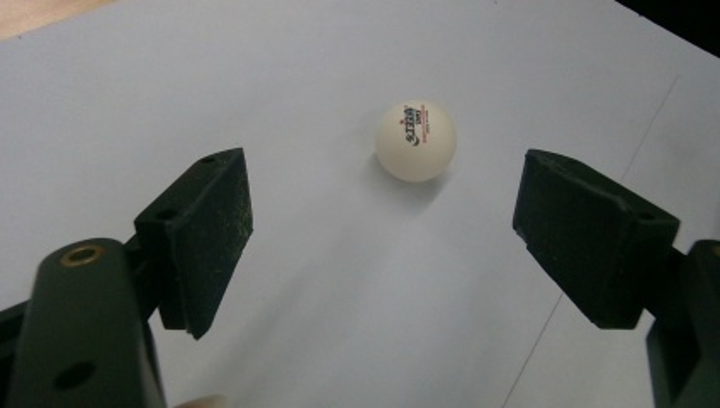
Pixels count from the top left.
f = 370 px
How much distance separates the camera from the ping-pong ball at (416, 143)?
I'd estimate 16.4 centimeters.
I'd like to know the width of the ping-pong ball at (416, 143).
It measures about 3.8 centimeters.
